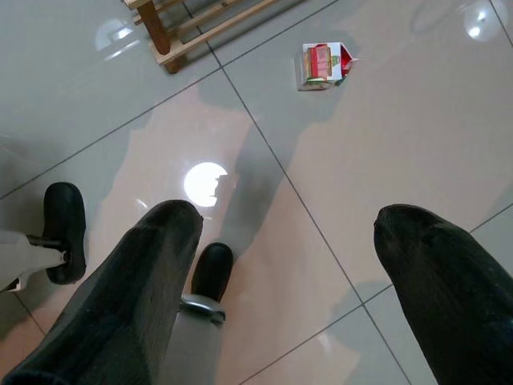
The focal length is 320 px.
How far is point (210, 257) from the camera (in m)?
0.659
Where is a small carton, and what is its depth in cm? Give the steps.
Location: (323, 63)
Endpoints: (296, 67), (351, 65)
Size in pixels = sqrt((351 - 296)^2 + (67 - 65)^2) = 55 px
Actual size ≈ 10.7 cm
Distance = focal length * actual size / size in pixels = 320 * 10.7 / 55 = 62.3 cm
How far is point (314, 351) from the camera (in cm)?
68.7
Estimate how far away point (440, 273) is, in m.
0.068
